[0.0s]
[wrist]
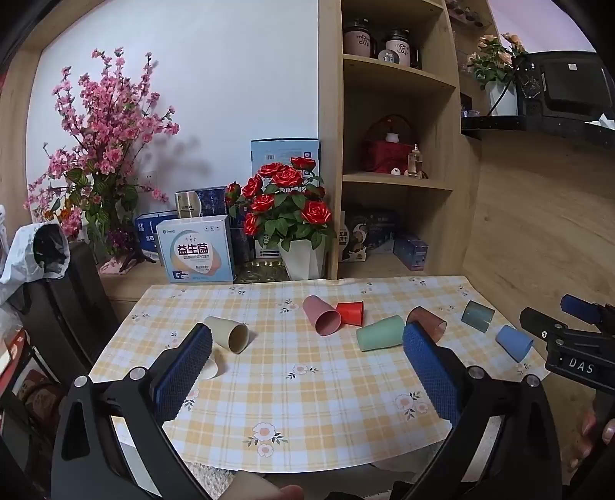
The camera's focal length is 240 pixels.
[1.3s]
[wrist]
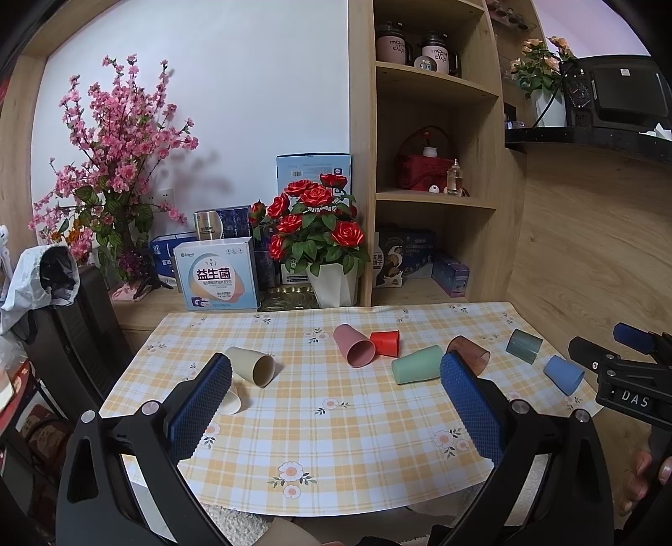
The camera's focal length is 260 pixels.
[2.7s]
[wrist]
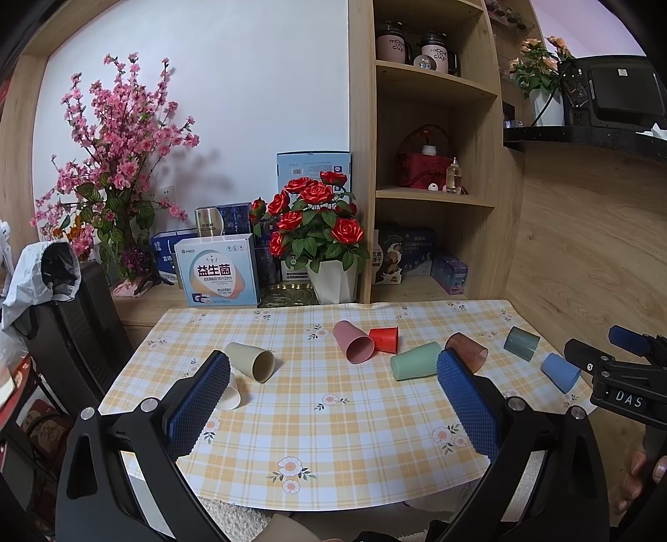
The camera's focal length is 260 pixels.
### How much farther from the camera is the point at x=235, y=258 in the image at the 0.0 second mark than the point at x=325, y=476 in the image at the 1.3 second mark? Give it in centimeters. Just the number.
62.7

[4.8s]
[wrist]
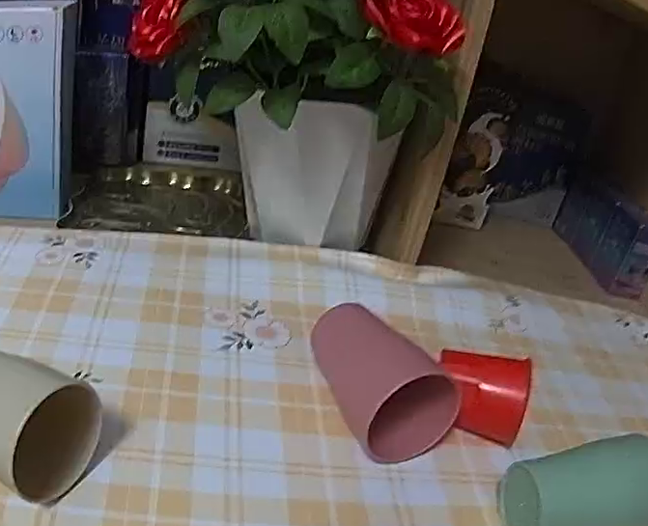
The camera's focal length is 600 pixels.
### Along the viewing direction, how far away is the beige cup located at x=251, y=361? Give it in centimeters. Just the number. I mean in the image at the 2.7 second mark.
47.2

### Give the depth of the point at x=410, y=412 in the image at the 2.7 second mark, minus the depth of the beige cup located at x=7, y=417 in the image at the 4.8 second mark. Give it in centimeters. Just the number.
17.5

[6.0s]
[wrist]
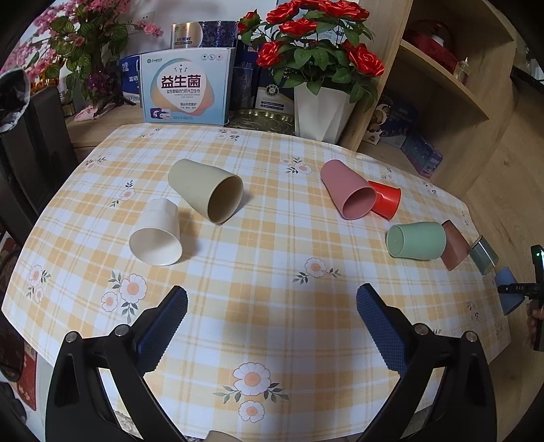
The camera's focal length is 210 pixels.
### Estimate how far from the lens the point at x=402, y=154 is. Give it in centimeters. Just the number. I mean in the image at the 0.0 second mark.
80.0

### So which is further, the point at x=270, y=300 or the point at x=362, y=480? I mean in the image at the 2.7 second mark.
point at x=270, y=300

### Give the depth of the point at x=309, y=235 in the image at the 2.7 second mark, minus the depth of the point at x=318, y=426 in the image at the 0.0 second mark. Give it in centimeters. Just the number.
29.8

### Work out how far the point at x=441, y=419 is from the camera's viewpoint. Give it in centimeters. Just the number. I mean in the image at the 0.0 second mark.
31.0

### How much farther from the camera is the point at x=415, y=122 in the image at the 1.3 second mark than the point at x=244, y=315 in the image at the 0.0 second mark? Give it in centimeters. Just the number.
22.5

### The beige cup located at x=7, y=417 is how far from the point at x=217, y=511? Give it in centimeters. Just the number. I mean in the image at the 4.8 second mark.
12.9

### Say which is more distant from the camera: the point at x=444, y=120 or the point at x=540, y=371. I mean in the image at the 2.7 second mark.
point at x=444, y=120

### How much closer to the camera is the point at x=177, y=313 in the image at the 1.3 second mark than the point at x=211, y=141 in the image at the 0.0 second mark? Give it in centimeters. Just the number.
13.4

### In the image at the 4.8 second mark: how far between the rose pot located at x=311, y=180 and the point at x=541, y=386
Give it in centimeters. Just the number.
27.4

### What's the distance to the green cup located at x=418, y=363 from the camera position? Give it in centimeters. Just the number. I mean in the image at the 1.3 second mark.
48.8

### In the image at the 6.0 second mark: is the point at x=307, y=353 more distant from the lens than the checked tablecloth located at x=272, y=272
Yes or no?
no

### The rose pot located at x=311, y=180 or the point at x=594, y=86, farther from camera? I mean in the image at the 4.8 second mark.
point at x=594, y=86

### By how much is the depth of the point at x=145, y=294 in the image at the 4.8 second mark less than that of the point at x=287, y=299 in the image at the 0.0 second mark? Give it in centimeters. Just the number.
23.5

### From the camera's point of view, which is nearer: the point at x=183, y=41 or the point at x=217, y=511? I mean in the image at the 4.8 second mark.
point at x=217, y=511

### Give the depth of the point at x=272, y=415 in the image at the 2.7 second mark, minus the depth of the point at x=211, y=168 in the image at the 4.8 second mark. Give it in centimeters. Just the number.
-36.5

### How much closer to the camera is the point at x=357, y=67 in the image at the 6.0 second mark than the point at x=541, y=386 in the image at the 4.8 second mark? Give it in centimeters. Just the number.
20.9

